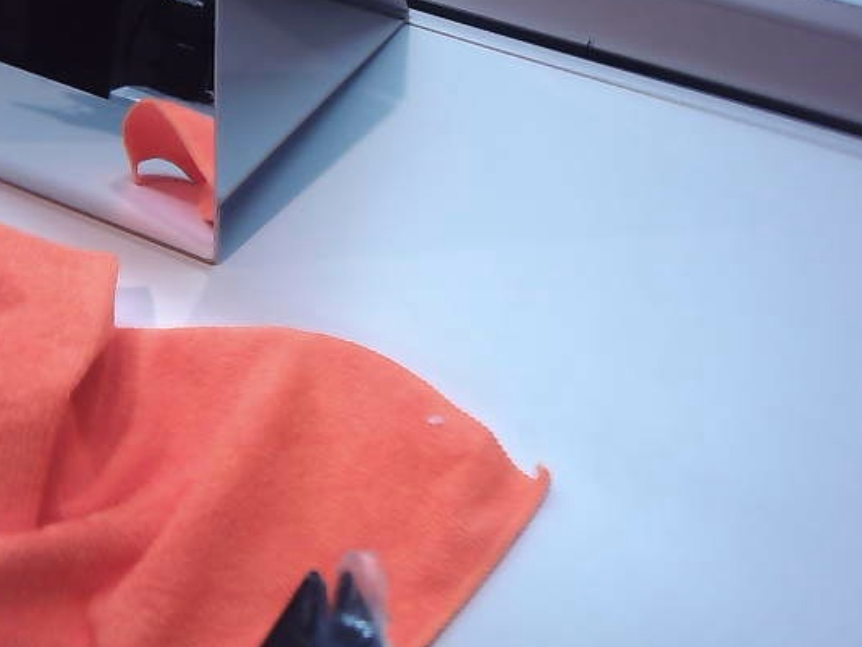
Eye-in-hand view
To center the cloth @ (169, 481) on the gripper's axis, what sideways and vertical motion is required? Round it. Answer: Left by 8cm; down by 12cm.
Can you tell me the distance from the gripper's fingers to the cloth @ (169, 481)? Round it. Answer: About 19cm.
